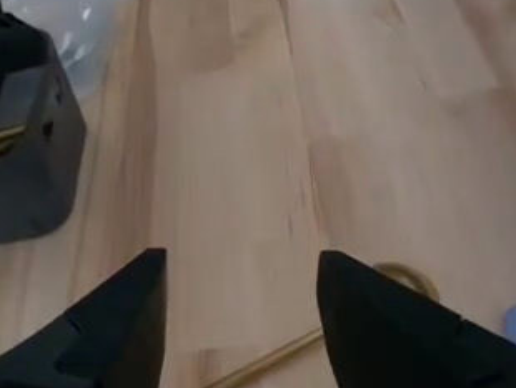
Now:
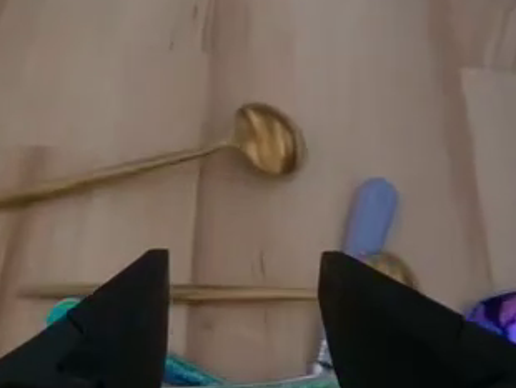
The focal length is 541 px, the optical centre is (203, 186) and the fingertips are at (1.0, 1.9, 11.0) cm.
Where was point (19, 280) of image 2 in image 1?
out of view
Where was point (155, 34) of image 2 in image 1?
[274, 226]
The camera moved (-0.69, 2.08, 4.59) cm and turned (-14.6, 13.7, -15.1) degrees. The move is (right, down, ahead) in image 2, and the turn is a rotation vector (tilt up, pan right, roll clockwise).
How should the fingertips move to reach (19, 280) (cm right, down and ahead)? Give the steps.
In image 1: out of view, so can't triangulate
Depth by eye ~ 22.6 cm
Right of the camera = (x - centre x) * depth / focal length = (19 - 203) * 22.6 / 541 = -7.7 cm
Down from the camera = (y - centre y) * depth / focal length = (280 - 186) * 22.6 / 541 = 3.9 cm
Offset = (right, down, depth) - fingertips = (-7.7, 3.9, 22.6) - (1.0, 1.9, 11.0) = (-8.7, 2.0, 11.6) cm
Between the fingers? no
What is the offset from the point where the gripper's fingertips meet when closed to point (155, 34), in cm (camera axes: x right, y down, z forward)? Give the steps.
In image 1: (274, 226)
Lens distortion: small
With the camera's turn undone = (274, 226) rotated by (14.6, -13.7, 15.1) degrees = (150, 88)
Shift in y = 88 - 34 = 54 px
Pixels from centre = 88 - 186 = -98 px
Depth = (focal length * move down - pixels from centre * move ahead) / shift = (541 * 2.08 - (-98) * 4.59) / 54 = (1125.28 - (-449.82)) / 54 = 1575.1 / 54 = 29.2 cm
Right of the camera = (x - centre x) * depth / focal length = (155 - 203) * 29.2 / 541 = -2.6 cm
Down from the camera = (y - centre y) * depth / focal length = (34 - 186) * 29.2 / 541 = -8.2 cm
Offset = (right, down, depth) - fingertips = (-2.6, -8.2, 29.2) - (1.0, 1.9, 11.0) = (-3.6, -10.1, 18.2) cm
Between the fingers? no
